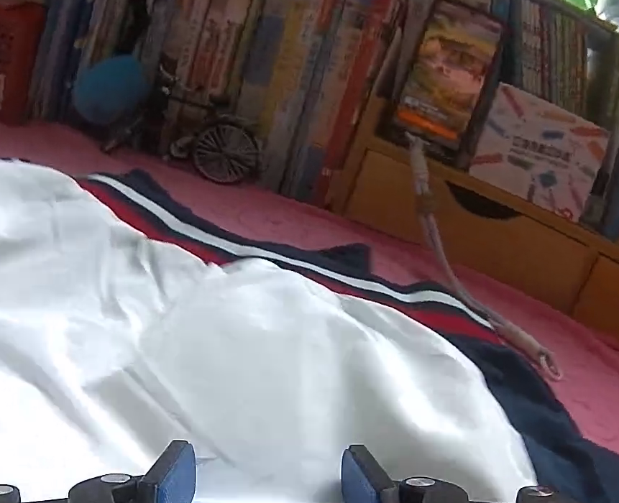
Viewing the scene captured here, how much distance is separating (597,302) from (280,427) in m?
0.419

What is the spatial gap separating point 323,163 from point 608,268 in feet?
0.946

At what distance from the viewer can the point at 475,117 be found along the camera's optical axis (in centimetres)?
48.3

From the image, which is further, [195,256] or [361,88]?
[361,88]

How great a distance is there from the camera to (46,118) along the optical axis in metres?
0.534

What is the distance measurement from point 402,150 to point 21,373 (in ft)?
1.308

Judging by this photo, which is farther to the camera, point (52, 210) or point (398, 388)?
point (52, 210)

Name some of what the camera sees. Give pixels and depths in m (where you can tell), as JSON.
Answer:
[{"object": "white cloth", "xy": [116, 339], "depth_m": 0.171}, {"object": "cable", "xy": [507, 327]}]

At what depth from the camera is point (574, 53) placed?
0.478 m

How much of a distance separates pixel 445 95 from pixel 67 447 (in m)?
0.460

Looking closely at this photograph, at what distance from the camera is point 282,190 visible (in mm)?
537

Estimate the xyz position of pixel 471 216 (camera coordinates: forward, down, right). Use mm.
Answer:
(474, -34, 147)

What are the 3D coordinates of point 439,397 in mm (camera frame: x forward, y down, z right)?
(158, 44, 40)

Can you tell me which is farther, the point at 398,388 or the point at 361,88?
the point at 361,88

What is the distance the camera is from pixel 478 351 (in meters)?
0.253

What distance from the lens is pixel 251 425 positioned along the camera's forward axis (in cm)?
14.6

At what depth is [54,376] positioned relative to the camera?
146 mm

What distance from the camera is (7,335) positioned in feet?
0.511
